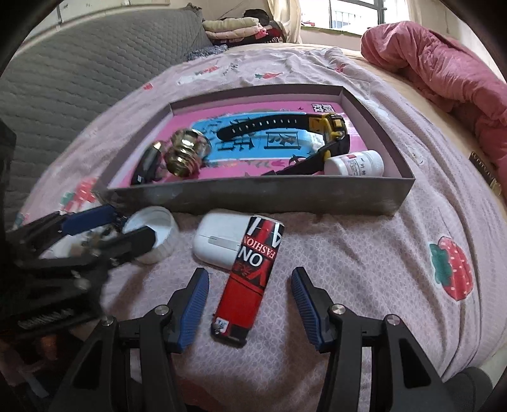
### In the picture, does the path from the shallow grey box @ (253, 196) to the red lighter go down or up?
down

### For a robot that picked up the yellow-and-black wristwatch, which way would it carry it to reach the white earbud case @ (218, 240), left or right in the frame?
left

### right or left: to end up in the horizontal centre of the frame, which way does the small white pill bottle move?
left

